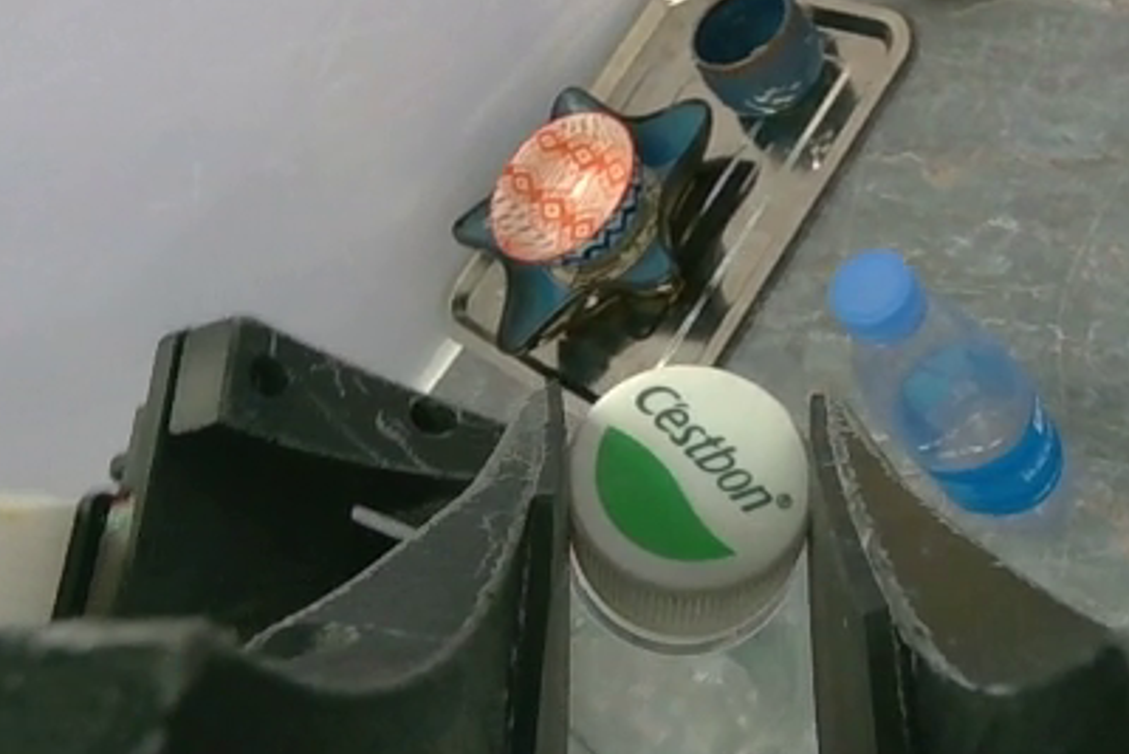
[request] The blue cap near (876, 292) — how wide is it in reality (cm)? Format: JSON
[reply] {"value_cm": 3.4}
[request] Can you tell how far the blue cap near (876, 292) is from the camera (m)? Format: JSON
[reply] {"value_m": 0.407}
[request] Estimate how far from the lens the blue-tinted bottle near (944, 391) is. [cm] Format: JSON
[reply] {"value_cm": 44.1}
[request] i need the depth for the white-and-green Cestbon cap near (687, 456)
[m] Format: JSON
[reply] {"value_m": 0.123}
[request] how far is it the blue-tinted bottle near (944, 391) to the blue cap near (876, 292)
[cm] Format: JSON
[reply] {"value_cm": 6.2}
